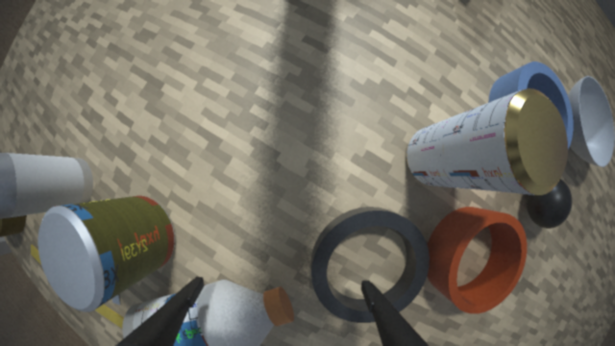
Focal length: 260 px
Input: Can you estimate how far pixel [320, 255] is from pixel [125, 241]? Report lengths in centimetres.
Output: 14.5
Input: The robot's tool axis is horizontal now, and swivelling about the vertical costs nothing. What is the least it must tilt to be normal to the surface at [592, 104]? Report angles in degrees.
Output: 28
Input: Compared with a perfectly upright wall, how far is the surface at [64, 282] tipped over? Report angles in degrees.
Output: 90
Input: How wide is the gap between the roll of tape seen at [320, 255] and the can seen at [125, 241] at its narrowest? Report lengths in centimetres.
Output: 12.7
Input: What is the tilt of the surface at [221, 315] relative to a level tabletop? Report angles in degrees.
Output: 48
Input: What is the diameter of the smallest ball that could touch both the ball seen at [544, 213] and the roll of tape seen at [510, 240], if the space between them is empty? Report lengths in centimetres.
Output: 3.8
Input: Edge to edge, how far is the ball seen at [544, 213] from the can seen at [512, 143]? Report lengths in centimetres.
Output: 9.7
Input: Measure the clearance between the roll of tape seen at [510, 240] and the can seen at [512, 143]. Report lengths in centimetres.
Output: 3.1
